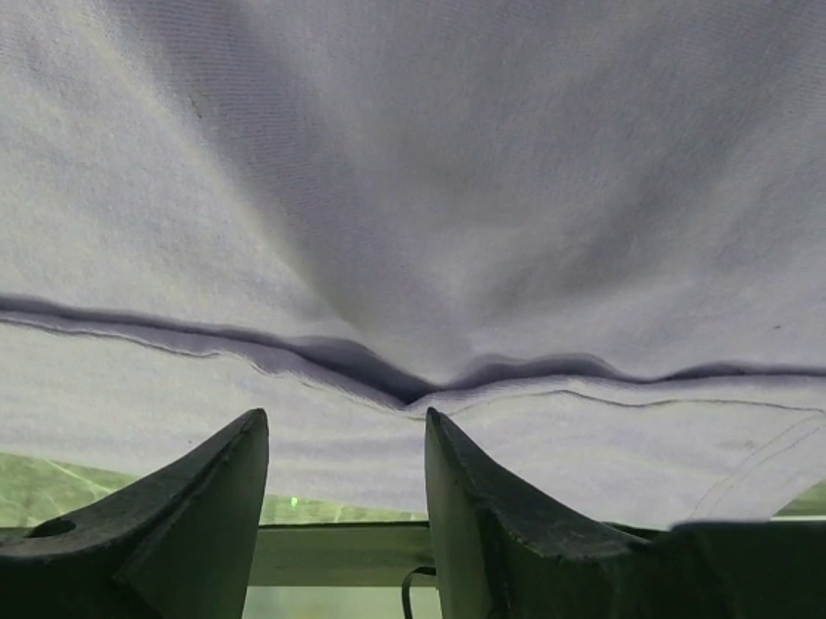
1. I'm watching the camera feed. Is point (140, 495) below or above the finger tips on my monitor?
In the 2D image, point (140, 495) is below the finger tips.
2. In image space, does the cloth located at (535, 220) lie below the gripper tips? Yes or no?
No.
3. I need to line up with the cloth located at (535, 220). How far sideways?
I'd say 0.043 m right.
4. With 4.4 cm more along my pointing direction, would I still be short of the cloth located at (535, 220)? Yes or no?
No.
